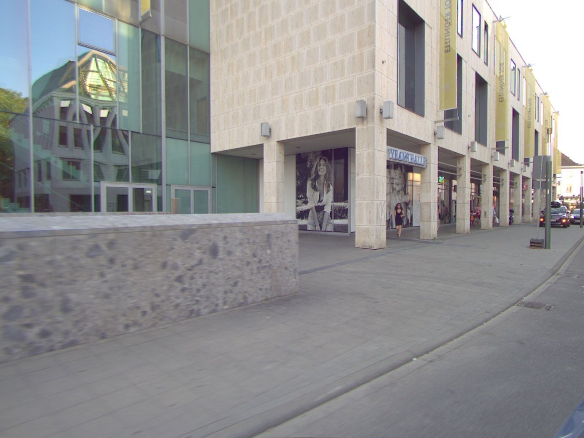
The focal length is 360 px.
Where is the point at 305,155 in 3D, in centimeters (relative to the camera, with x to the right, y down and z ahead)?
(74, -323, 1905)

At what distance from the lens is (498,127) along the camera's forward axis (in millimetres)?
23319

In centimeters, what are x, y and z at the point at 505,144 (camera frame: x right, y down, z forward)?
(1392, -468, 2306)

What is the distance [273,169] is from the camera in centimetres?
1589

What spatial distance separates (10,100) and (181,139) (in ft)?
52.6

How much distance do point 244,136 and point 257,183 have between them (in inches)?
181

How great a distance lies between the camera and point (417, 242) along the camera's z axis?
14.2m

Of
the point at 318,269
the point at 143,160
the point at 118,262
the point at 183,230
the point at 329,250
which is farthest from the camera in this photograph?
the point at 143,160

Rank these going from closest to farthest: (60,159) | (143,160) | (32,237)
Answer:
(32,237), (143,160), (60,159)

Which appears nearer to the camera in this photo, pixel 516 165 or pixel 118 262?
pixel 118 262

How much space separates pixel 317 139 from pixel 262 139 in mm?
2479

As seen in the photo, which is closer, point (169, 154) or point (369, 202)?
point (369, 202)

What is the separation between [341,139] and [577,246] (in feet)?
33.0

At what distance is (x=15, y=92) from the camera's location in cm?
266

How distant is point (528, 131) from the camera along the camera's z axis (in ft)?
100

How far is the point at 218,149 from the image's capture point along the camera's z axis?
18.8 metres

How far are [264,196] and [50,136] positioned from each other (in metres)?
33.9

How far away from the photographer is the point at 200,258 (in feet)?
16.8

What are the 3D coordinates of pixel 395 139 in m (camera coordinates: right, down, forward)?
(4.65, -3.39, 15.96)

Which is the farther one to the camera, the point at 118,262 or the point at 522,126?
the point at 522,126

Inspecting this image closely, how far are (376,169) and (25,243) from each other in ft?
34.6

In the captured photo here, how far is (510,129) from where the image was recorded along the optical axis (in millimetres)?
26760

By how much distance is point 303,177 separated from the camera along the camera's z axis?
19.2 meters
